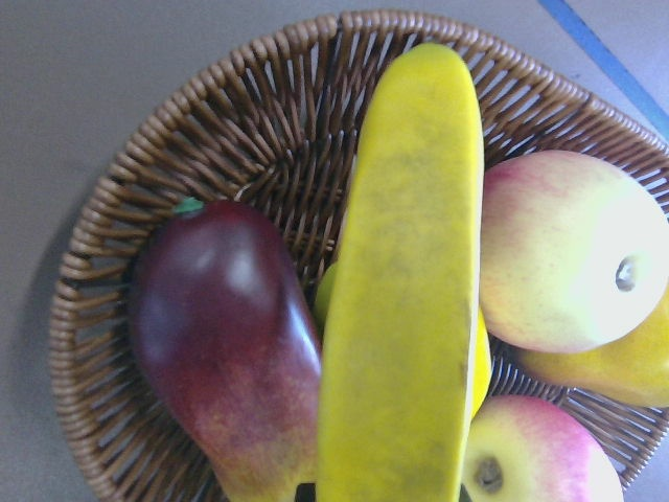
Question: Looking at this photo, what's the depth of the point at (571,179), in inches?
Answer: 6.8 in

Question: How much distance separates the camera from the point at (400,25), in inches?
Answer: 6.1 in

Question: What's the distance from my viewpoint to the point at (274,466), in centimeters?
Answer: 15.9 cm

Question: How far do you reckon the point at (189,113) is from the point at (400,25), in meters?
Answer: 0.073 m

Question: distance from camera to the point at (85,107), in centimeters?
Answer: 16.8 cm

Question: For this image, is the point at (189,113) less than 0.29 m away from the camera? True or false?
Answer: true

